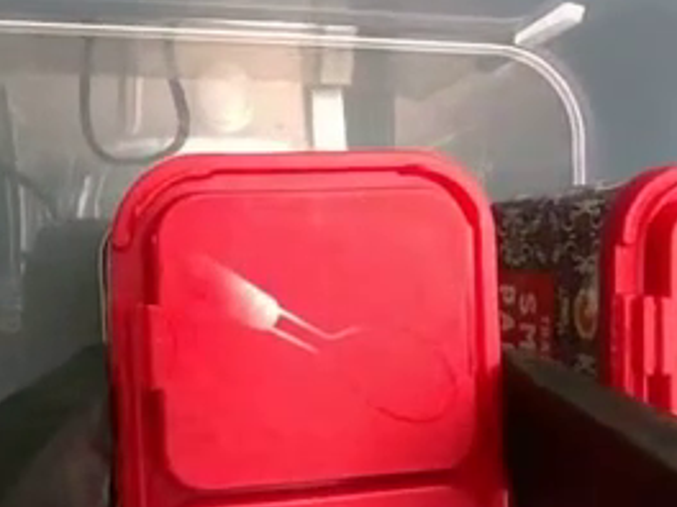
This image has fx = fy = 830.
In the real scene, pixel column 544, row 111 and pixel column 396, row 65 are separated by 35 mm, point to point.
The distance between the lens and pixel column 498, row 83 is 186 mm.
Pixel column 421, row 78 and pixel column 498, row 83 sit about 17 mm from each other.
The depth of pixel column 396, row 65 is 179 mm.
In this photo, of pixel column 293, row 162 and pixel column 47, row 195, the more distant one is pixel column 47, row 195.
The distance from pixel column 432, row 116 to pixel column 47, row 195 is 82 mm.
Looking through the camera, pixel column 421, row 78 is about 181 mm away.
